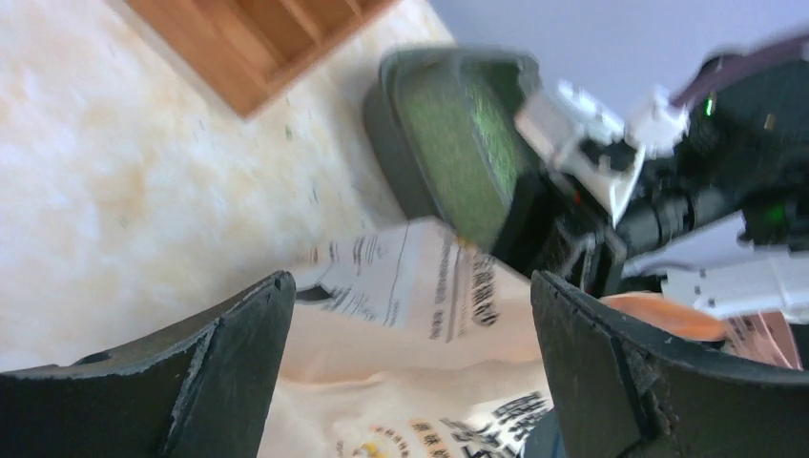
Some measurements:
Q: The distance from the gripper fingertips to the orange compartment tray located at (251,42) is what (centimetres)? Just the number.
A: 34
